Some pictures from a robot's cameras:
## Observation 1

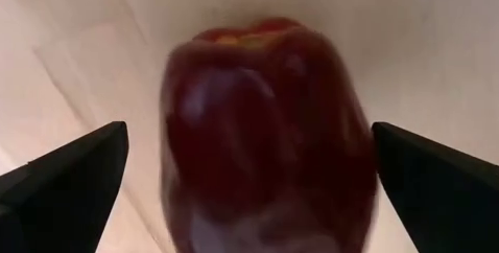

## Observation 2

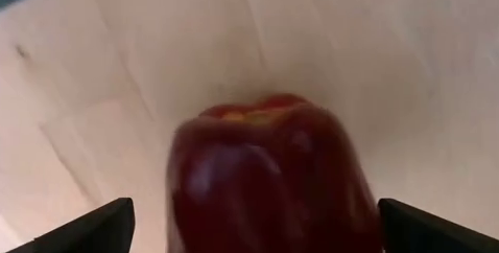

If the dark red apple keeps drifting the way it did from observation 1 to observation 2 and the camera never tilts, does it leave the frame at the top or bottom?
bottom
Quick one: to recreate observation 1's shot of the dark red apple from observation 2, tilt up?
no
